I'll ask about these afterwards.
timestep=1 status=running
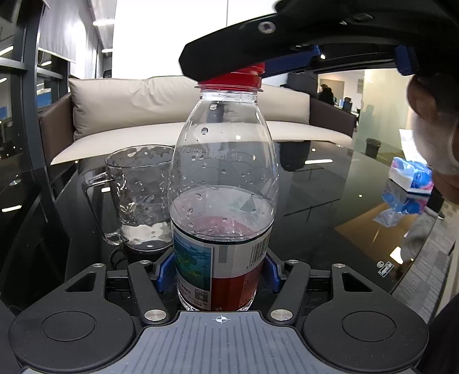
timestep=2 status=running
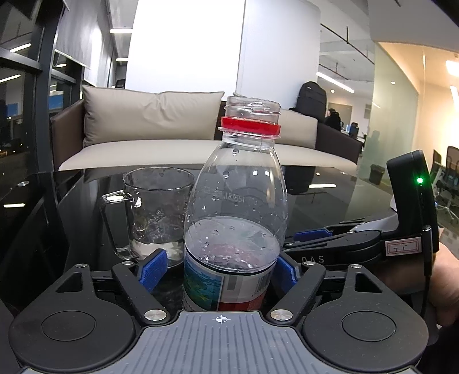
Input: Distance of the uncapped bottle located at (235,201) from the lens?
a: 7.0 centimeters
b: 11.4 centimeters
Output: b: 11.4 centimeters
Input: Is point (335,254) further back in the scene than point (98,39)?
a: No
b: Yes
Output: a: No
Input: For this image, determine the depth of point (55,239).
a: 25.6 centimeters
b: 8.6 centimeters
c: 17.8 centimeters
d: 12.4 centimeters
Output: a: 25.6 centimeters
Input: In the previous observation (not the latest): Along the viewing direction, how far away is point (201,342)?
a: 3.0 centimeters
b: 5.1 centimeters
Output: b: 5.1 centimeters
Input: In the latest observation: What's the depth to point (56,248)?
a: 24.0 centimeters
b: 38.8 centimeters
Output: a: 24.0 centimeters
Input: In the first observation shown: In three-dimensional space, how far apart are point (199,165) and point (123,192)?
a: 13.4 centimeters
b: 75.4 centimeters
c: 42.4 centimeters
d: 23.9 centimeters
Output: a: 13.4 centimeters
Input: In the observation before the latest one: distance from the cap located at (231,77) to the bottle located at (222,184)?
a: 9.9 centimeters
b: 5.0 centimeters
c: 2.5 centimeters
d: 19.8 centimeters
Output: b: 5.0 centimeters
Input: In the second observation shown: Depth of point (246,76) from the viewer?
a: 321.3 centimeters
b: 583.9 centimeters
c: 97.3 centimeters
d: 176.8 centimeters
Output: d: 176.8 centimeters
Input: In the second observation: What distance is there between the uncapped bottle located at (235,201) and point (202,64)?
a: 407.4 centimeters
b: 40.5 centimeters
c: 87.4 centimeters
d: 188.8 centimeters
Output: d: 188.8 centimeters
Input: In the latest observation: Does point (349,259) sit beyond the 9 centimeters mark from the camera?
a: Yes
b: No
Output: a: Yes
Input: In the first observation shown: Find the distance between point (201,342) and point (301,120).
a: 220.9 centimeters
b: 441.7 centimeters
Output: a: 220.9 centimeters
